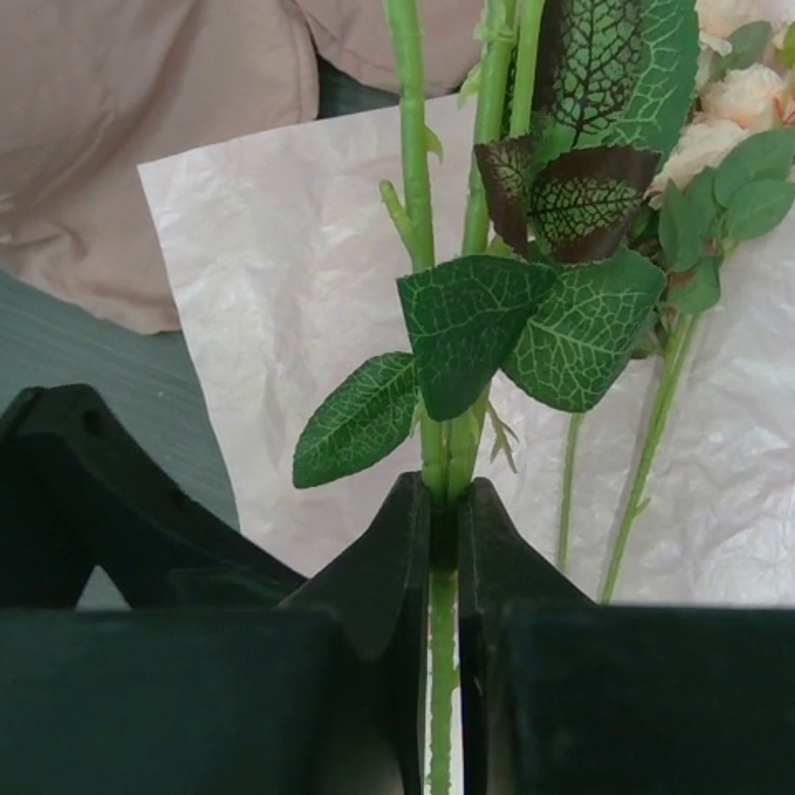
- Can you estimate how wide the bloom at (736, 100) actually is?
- 3.5 cm.
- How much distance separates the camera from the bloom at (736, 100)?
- 39.8 cm.
